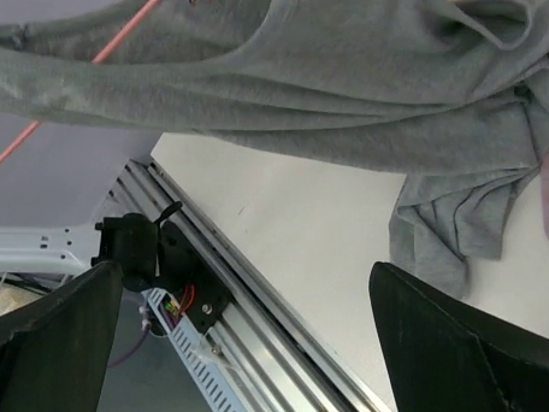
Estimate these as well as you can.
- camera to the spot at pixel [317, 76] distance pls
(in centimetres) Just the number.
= 33.3
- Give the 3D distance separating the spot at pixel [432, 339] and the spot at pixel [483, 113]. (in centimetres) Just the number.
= 38.6
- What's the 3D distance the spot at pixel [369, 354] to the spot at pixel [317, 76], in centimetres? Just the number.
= 28.9
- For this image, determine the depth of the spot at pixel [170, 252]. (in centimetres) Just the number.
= 64.8
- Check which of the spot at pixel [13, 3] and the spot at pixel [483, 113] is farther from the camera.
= spot at pixel [13, 3]
